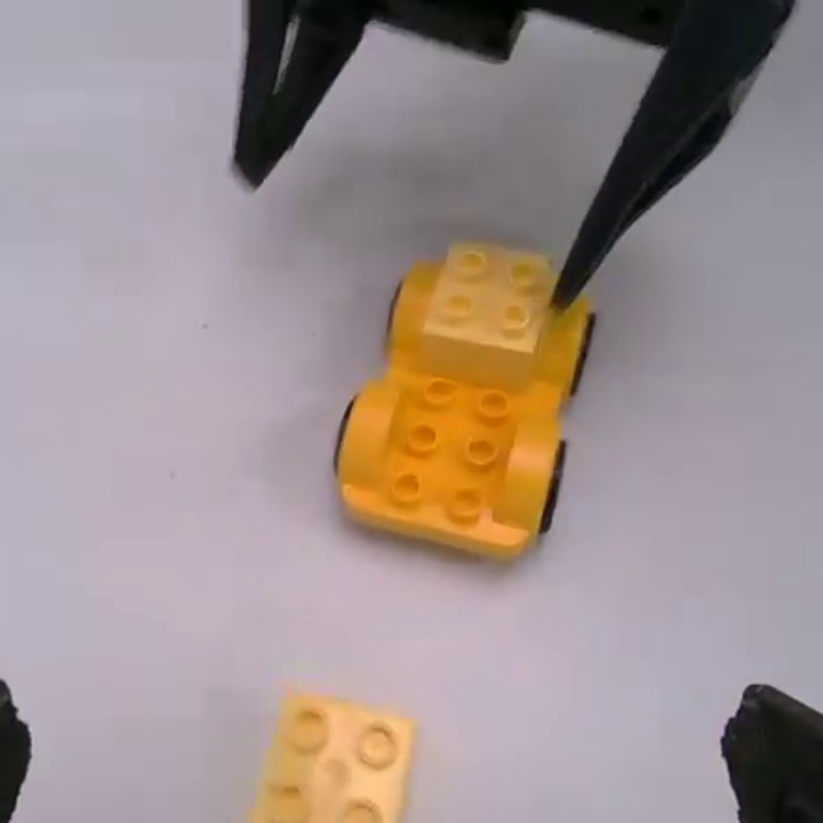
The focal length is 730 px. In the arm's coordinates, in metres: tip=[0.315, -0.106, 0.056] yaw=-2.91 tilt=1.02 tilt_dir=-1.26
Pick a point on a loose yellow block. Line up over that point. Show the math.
Loose yellow block: at (326, 795)
Where the gripper would land: (423, 808)
Error right in the picture ~ -0.020 m
Error up in the picture ~ -0.001 m
Picture right, in the arm's axes = (cos(yaw), sin(yaw)) = (cos(-2.91), sin(-2.91)) = (-0.973, -0.230)
Picture up, in the arm's axes = (-sin(yaw), cos(yaw)) = (0.230, -0.973)
Move = error right * picture right + error up * picture up = -0.020 * (-0.973, -0.230) + (-0.001) * (0.230, -0.973) = (0.019, 0.006) m
New position = tip + move = (0.315, -0.106) + (0.019, 0.006) = (0.334, -0.100) m
Distance to move = sqrt(0.019**2 + 0.006**2) = 0.01992 m
Lined up already (within 0.02 m)? 0.01992 < 0.02, so yes
